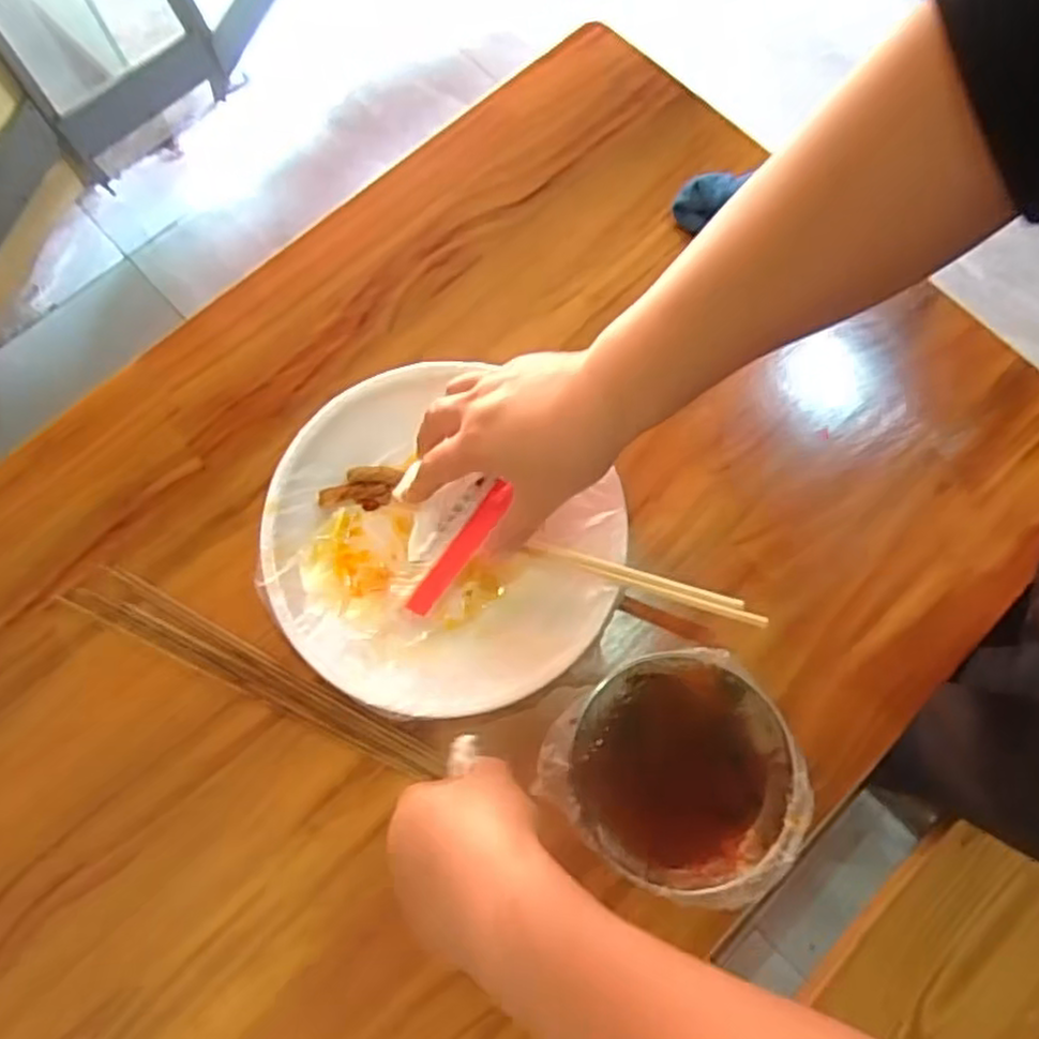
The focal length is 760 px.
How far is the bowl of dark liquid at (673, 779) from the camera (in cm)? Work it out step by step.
Opposite edges: (597, 682), (784, 876)
Real size ≈ 17.2 cm
Apparent size = √((784 - 597)² + (876 - 682)²) = 269 px
Depth = focal length × real size / apparent size = 760 × 17.2 / 269 = 48.6 cm
